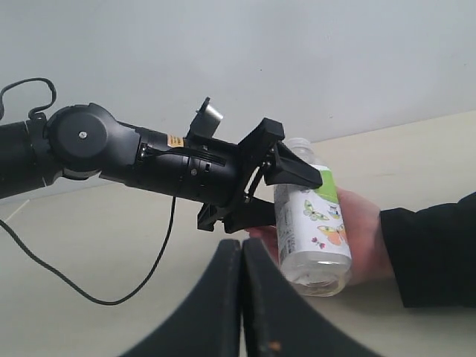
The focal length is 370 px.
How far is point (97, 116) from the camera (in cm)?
31.4
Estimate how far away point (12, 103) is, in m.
0.820
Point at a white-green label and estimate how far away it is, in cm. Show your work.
Location: (312, 222)
Endpoints: (275, 215), (340, 210)
Span in the image = sqrt((340 - 275)^2 + (215 - 210)^2) = 65 px
Physical span: about 6.0 cm
Depth = focal length * physical span / span in the image = 370 * 6.0 / 65 = 34.2 cm
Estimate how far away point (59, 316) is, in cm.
55.3
